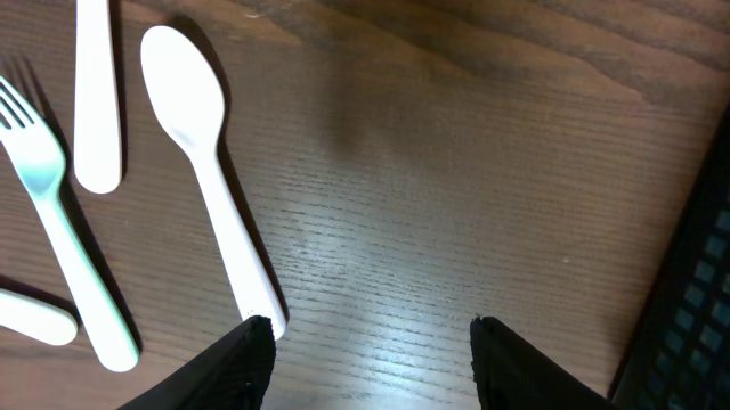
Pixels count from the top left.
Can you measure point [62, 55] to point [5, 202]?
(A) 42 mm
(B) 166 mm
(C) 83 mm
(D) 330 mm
C
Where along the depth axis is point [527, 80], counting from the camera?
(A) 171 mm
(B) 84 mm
A
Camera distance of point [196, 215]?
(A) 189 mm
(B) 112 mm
A
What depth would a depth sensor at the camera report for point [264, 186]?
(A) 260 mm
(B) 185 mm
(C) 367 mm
B
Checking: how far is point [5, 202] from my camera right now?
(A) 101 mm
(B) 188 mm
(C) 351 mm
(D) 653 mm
B
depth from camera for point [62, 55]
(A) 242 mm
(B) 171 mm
B
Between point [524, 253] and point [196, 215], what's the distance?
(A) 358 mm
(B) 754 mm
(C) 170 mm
C
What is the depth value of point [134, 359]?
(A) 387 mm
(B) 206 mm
B
